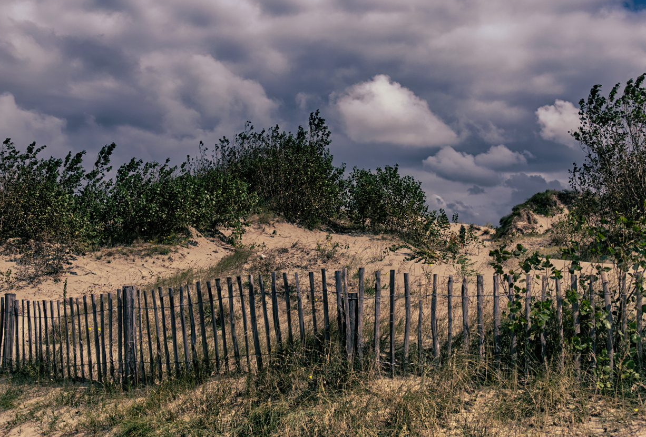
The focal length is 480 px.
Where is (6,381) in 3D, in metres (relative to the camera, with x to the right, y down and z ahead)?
(-5.19, 2.67, 7.74)

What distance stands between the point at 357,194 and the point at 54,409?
14.1 meters

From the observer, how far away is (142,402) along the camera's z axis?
5.98m

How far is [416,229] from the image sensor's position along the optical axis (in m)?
16.5

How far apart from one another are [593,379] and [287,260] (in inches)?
323

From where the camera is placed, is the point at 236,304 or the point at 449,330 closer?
the point at 449,330

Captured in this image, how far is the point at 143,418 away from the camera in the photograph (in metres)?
5.47

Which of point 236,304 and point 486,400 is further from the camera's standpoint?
point 236,304

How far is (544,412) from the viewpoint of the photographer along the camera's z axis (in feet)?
16.2

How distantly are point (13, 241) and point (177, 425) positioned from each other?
37.7ft

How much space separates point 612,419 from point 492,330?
162cm

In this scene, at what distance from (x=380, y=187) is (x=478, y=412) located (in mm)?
13610

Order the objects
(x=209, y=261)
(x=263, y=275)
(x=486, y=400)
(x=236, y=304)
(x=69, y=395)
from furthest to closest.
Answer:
(x=209, y=261) > (x=263, y=275) > (x=236, y=304) > (x=69, y=395) > (x=486, y=400)

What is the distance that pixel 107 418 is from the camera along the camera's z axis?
5.69 meters

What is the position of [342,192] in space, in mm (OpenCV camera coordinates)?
(782, -1077, 19593)

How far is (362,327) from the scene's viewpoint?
5.89 m

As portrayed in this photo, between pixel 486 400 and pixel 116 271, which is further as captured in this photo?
pixel 116 271

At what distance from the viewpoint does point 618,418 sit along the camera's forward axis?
4.78 m

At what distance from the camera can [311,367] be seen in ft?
19.1

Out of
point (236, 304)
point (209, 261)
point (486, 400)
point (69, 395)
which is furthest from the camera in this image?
point (209, 261)

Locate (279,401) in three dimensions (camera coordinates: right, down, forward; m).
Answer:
(-0.50, 2.07, 5.40)

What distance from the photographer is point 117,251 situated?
14.4m

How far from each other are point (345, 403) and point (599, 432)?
96.9 inches
